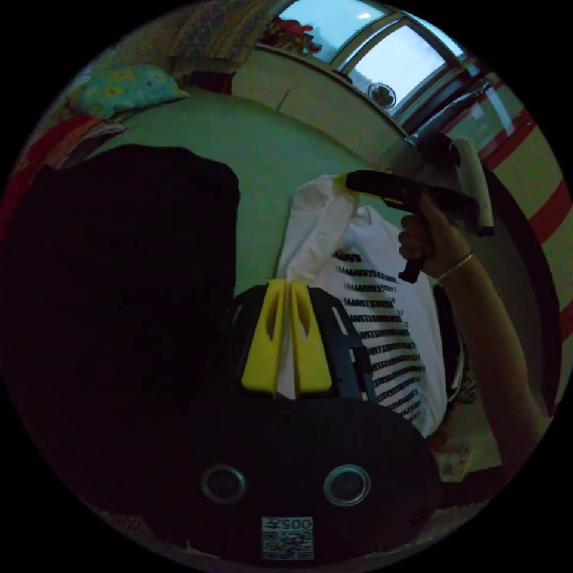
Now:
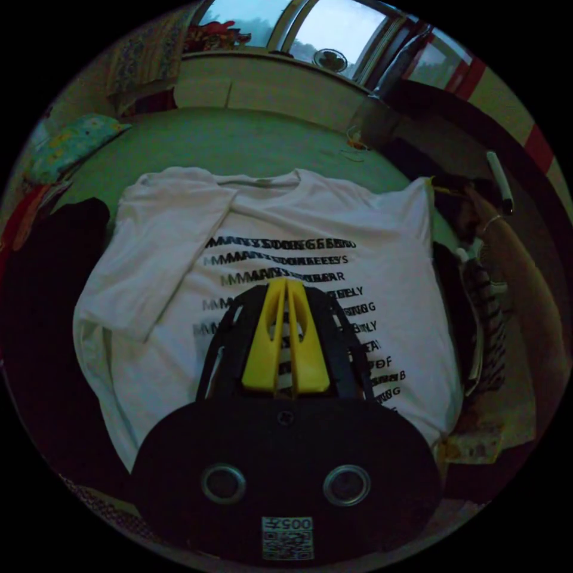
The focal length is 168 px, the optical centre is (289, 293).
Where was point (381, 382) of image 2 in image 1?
[412, 370]
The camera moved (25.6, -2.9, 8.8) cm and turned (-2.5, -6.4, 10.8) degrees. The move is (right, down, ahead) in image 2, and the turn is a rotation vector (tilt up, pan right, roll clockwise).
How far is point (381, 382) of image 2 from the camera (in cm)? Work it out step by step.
Match in image 1: (412, 370)
Lens distortion: too large to triangulate
Depth: about 24.7 cm
